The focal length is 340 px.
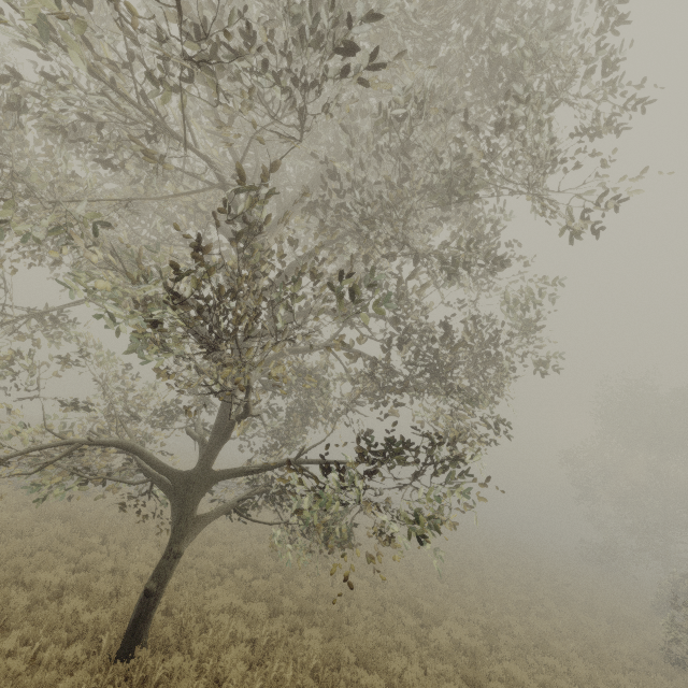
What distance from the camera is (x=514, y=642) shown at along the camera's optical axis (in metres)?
11.7

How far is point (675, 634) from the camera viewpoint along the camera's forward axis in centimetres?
1370

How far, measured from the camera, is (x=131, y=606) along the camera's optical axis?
321 inches

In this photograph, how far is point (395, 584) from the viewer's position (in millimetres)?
14617

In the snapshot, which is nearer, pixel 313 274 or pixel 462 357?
pixel 313 274

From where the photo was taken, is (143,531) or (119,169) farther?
(143,531)

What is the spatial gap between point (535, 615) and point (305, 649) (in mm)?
13462

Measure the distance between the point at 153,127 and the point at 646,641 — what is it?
26206 millimetres

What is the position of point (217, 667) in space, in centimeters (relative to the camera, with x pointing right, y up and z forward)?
(-250, -638, 680)

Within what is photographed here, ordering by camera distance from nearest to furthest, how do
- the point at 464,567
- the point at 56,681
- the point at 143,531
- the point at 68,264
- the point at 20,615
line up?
the point at 56,681, the point at 20,615, the point at 68,264, the point at 143,531, the point at 464,567

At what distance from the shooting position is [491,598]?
16.4 metres

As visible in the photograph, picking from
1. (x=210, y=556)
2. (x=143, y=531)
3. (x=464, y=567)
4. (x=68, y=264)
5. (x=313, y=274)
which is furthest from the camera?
(x=464, y=567)

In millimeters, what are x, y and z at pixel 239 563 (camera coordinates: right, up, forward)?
(-3987, -8363, 13086)

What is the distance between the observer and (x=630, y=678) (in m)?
11.5

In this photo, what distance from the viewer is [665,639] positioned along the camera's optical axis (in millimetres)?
16297

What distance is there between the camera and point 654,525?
28656 mm

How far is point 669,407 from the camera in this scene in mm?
31422

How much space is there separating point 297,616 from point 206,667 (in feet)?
12.4

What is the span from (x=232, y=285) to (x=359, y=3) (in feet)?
10.6

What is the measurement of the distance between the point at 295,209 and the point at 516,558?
3155cm

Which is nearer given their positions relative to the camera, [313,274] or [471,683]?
[313,274]

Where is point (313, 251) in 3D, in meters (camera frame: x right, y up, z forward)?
(-0.79, 2.38, 8.82)
